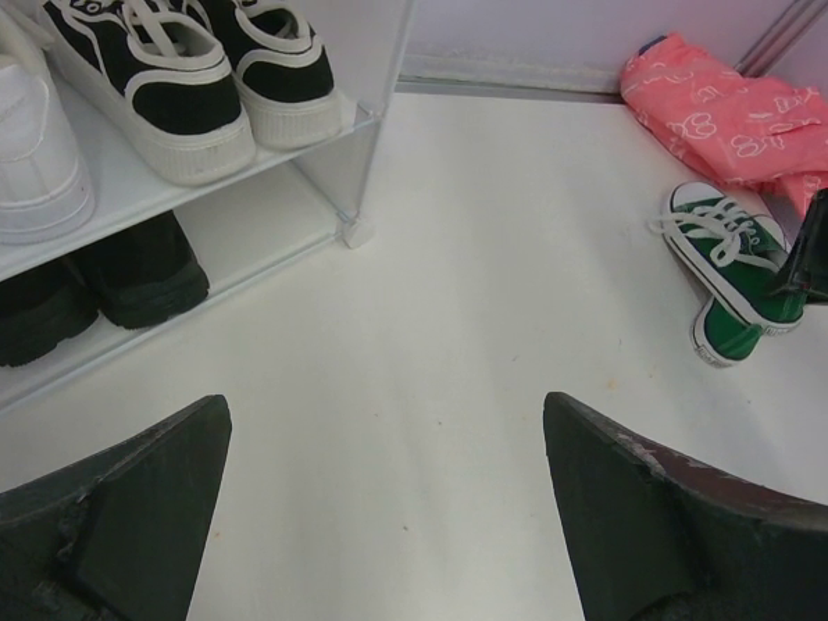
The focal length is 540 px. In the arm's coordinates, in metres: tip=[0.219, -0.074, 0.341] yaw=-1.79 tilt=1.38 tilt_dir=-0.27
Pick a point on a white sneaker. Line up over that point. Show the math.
White sneaker: at (11, 163)
Where the gripper would land: (291, 547)
Offset right in the image ~ -0.176 m
Offset up in the image ~ 0.162 m
Image right, in the arm's axes = (cos(yaw), sin(yaw)) = (cos(-1.79), sin(-1.79)) = (-0.217, -0.976)
Image up, in the arm's axes = (-sin(yaw), cos(yaw)) = (0.976, -0.217)
Move = offset right * image right + offset up * image up = -0.176 * (-0.217, -0.976) + 0.162 * (0.976, -0.217) = (0.196, 0.137) m
Goal = tip + move = (0.219, -0.074) + (0.196, 0.137) = (0.415, 0.063) m
Length of the move = sqrt(0.196**2 + 0.137**2) = 0.239 m
Lined up before moving (within 0.02 m)? 0.239 >= 0.02, so no
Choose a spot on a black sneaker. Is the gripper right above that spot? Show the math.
Black sneaker: at (143, 274)
Where the gripper would land: (291, 547)
Offset right in the image ~ -0.137 m
Offset up in the image ~ 0.192 m
Image right, in the arm's axes = (cos(yaw), sin(yaw)) = (cos(-1.79), sin(-1.79)) = (-0.217, -0.976)
Image up, in the arm's axes = (-sin(yaw), cos(yaw)) = (0.976, -0.217)
Move = offset right * image right + offset up * image up = -0.137 * (-0.217, -0.976) + 0.192 * (0.976, -0.217) = (0.217, 0.092) m
Goal = tip + move = (0.219, -0.074) + (0.217, 0.092) = (0.436, 0.018) m
Length of the move = sqrt(0.217**2 + 0.092**2) = 0.236 m
Lined up (within 0.02 m)? 0.236 >= 0.02, so no
